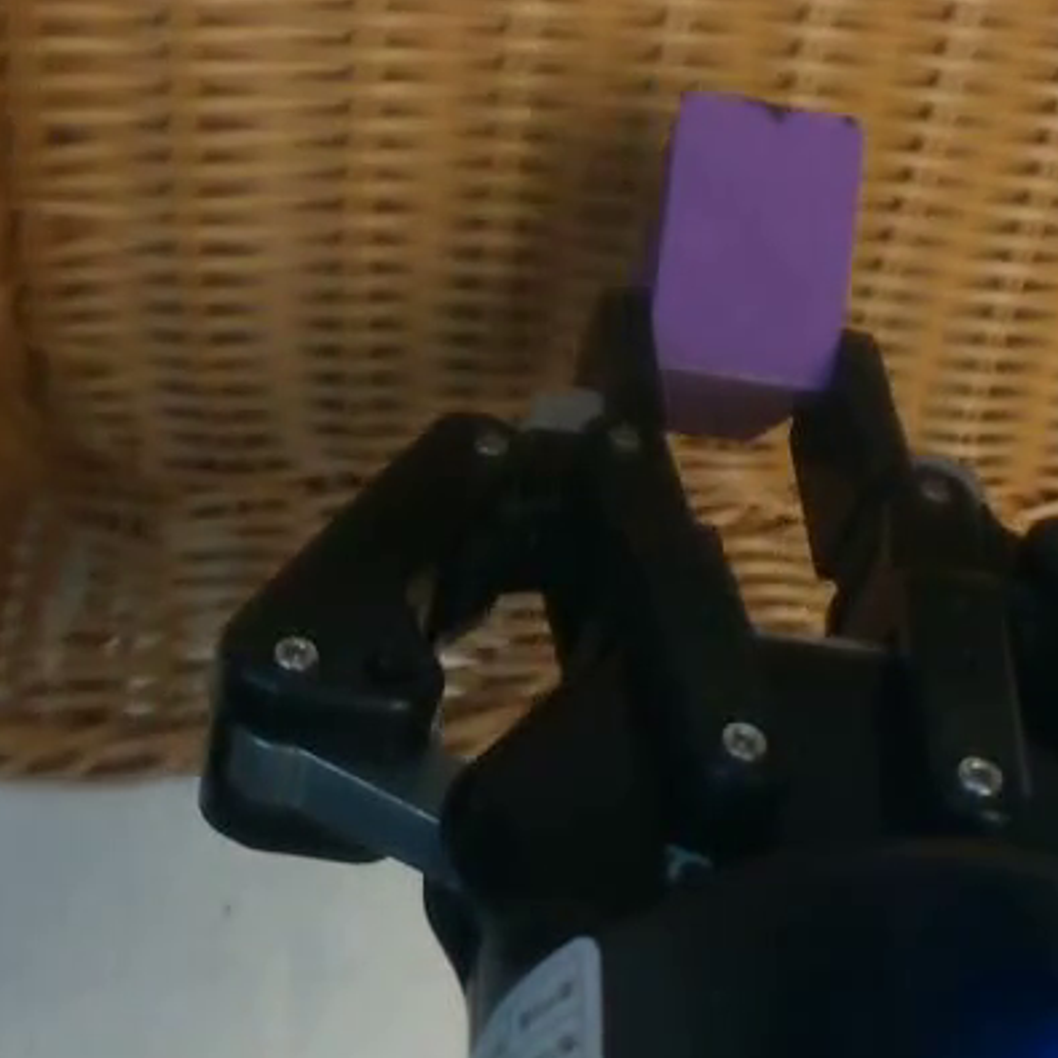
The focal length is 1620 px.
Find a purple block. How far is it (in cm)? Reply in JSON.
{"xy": [756, 263], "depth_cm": 21.9}
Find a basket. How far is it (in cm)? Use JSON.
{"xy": [304, 258], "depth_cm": 27.6}
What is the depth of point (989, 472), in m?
0.32
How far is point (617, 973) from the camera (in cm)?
11.6
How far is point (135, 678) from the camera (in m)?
0.28
